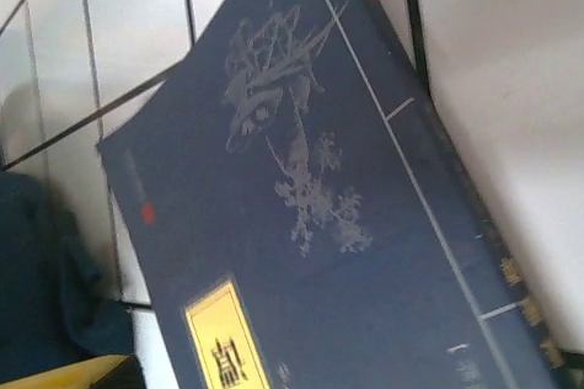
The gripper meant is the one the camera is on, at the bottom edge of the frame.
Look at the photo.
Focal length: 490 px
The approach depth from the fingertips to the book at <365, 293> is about 1.2 inches.
